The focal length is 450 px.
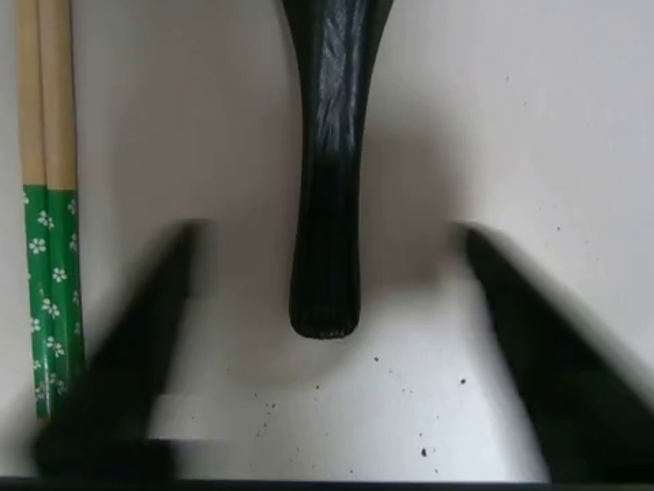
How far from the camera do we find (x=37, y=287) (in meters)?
0.137

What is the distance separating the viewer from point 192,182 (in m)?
0.150

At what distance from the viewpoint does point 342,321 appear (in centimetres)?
15.9

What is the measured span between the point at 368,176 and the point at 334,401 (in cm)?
8.4

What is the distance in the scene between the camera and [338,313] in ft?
0.513

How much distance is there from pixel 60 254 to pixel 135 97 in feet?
0.185

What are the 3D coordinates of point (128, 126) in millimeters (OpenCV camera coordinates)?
(-66, -40, 144)

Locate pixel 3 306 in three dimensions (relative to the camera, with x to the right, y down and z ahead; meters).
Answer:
(-0.109, 0.020, 0.143)

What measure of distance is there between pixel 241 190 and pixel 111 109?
0.050 metres

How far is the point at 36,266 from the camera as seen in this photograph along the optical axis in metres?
0.136

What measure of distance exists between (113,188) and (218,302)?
0.174 ft

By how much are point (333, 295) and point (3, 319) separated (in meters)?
0.112

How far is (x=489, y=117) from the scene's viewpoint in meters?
0.151

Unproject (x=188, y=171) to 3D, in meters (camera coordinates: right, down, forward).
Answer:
(-0.047, -0.025, 0.149)

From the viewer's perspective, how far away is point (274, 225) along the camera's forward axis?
15.8 cm

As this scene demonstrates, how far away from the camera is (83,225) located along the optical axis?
5.79 inches

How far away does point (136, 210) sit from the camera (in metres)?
0.150

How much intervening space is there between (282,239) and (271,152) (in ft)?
0.102
